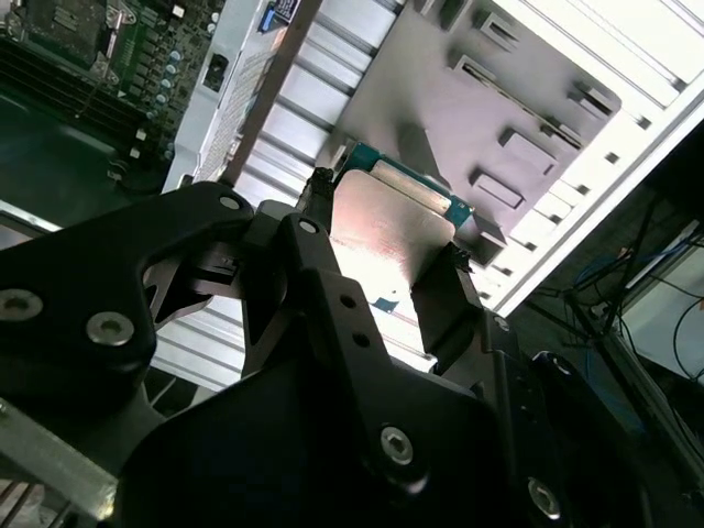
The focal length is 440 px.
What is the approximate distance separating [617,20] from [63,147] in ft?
1.630

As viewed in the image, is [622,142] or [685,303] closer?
[622,142]

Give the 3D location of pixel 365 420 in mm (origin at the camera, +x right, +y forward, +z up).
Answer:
(2, 63, -23)

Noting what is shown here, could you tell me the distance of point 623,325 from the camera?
1222mm

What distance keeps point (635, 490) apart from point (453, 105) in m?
0.373

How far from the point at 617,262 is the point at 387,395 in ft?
4.874

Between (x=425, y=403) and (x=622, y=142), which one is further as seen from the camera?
(x=622, y=142)

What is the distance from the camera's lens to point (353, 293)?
8.9 centimetres

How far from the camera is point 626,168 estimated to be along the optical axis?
0.437m

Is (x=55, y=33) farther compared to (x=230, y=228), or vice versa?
(x=55, y=33)

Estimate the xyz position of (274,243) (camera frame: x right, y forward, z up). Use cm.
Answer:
(-1.8, 10.7, 0.4)

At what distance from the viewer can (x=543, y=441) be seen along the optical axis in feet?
0.261

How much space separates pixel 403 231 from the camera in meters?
0.145

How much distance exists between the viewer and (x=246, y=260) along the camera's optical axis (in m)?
0.104

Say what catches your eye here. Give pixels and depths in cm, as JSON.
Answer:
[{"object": "cpu", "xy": [391, 220], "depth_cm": 14.3}]

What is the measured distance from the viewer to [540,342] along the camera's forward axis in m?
1.635

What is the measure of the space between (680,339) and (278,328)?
178.5cm

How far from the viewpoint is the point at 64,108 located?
40.1 cm
